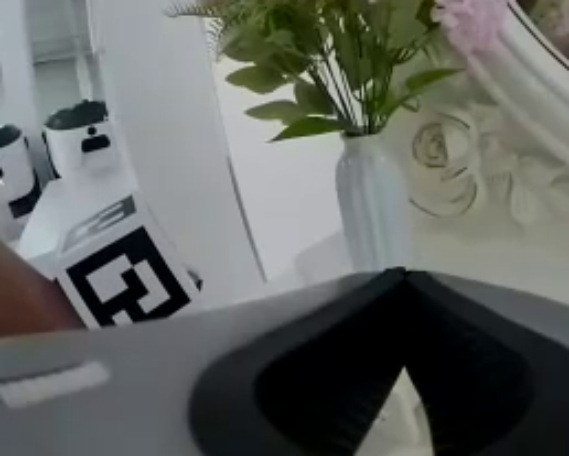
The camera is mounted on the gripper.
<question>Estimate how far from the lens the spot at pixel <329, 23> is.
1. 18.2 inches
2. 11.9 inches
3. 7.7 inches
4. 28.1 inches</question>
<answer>3. 7.7 inches</answer>
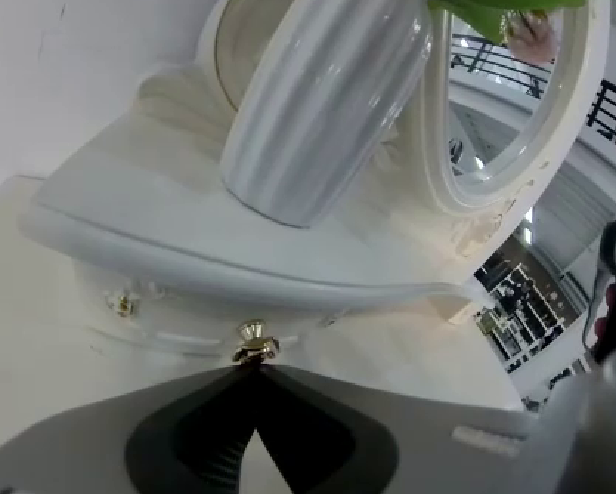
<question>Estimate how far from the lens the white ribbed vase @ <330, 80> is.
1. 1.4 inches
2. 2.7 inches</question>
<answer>2. 2.7 inches</answer>
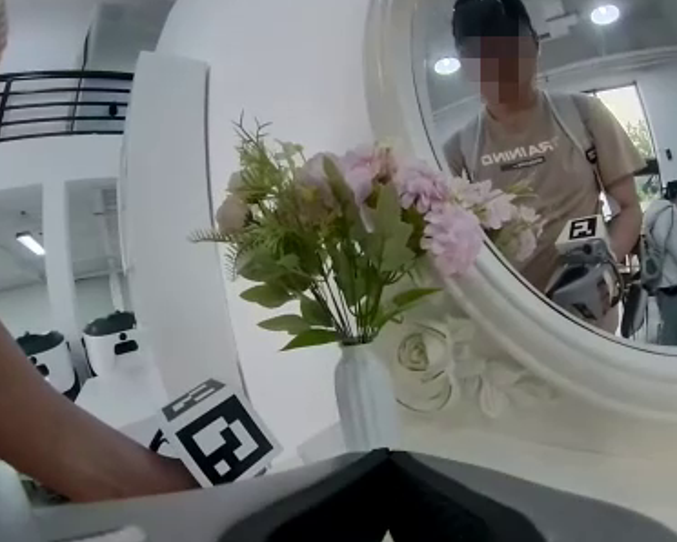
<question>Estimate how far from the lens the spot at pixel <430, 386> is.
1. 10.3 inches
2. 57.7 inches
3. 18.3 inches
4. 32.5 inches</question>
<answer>1. 10.3 inches</answer>
